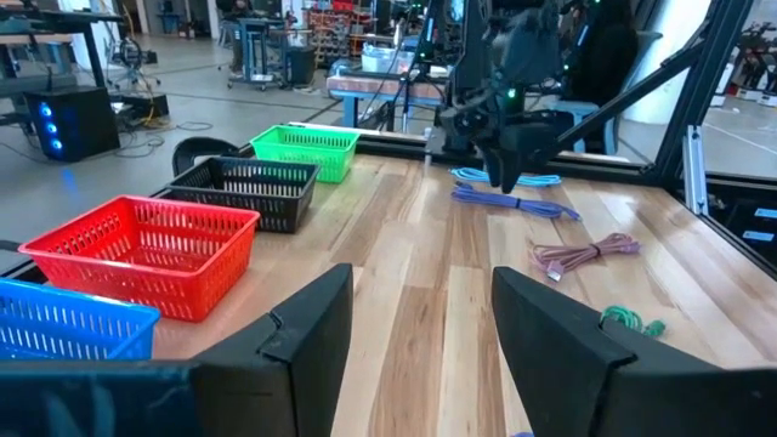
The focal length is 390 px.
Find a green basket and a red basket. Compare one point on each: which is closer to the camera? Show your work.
Green basket: at (328, 152), depth ≈ 58.9 cm
Red basket: at (154, 253), depth ≈ 40.1 cm
Comparison: 40.1 < 58.9
Closer: red basket
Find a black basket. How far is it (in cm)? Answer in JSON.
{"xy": [282, 198], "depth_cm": 43.8}
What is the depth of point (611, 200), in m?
0.63
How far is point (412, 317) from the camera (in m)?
0.35
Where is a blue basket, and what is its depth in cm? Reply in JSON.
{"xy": [61, 325], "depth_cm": 26.5}
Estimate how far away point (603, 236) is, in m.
0.51
